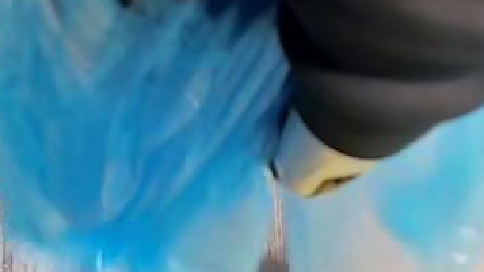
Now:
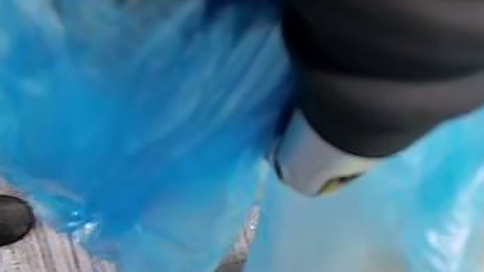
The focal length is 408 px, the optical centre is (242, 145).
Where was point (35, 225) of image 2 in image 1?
hidden
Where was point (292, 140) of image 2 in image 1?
on the gripper
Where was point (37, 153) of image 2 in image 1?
moved
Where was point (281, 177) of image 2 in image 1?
on the gripper
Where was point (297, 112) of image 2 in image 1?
on the gripper
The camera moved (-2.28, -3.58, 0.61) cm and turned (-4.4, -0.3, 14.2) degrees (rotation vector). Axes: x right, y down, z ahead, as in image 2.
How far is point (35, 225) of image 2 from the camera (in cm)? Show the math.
In image 1: hidden, so can't triangulate
Depth by eye ≈ 55.2 cm
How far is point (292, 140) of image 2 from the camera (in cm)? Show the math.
In image 1: it moves with the camera, so can't triangulate
Depth by eye ≈ 8.2 cm
